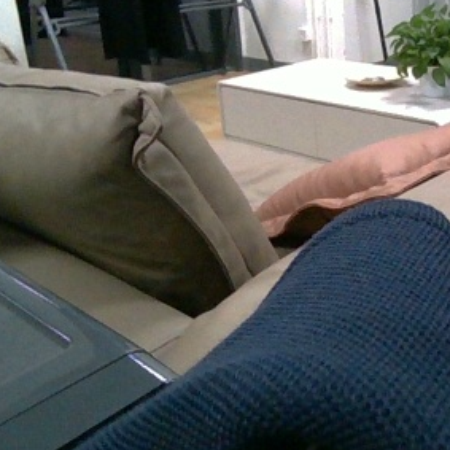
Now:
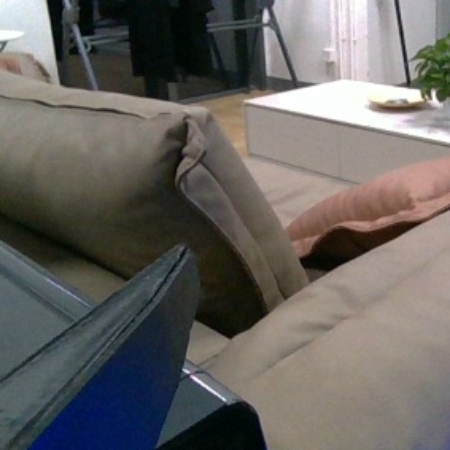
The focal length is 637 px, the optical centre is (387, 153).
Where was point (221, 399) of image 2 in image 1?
[160, 379]
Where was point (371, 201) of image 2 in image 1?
[343, 177]
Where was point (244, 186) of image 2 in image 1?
[206, 164]
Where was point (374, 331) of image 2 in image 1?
hidden
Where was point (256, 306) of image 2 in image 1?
[223, 285]
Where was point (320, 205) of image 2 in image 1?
[293, 184]
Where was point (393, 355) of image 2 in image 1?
hidden
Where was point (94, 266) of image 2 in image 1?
[54, 249]
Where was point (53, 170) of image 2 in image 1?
[7, 152]
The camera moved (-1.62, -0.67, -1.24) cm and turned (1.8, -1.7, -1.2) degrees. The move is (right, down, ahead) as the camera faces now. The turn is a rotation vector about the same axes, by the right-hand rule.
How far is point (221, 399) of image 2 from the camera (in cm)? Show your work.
Match in image 1: (160, 379)
Lens distortion: small
With the camera's turn undone = (160, 379) rotated by (-1.8, 1.7, 1.2) degrees = (174, 395)
Parallax in x = 174 − 221 = -47 px
Pixels from centre = 174 − 387 = -213 px
Depth = (focal length × move right − pixels from centre × move ahead) / parallax = (637 × (-1.62) − (-213) × (-1.24)) / (-47) = (-1031.94 − 264.12) / (-47) = -1296.06 / (-47) = 27.6 cm
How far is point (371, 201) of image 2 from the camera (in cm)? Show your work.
Match in image 1: (343, 177)
Lens distortion: small
With the camera's turn undone = (343, 177) rotated by (-1.8, 1.7, 1.2) degrees = (361, 196)
Parallax in x = 361 − 371 = -10 px
Pixels from centre = 361 − 387 = -26 px
Depth = (focal length × move right − pixels from centre × move ahead) / parallax = (637 × (-1.62) − (-26) × (-1.24)) / (-10) = (-1031.94 − 32.24) / (-10) = -1064.18 / (-10) = 106.4 cm
